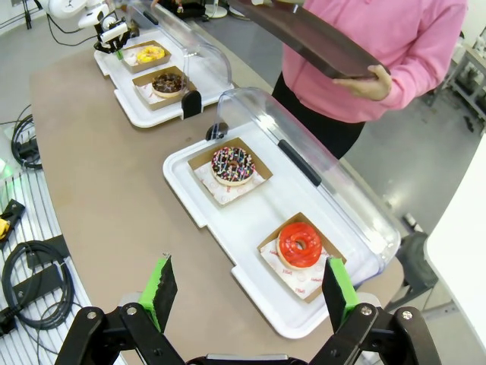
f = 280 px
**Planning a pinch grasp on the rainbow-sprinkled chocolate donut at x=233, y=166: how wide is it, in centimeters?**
approximately 9.4 centimeters

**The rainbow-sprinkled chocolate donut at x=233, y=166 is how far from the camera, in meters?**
approximately 0.586 meters

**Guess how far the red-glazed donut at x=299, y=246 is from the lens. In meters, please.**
approximately 0.525 meters

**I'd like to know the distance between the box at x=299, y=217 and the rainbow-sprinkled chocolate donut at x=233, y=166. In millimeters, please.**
approximately 175 millimeters

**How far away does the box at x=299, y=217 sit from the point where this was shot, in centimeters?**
approximately 55.6 centimeters

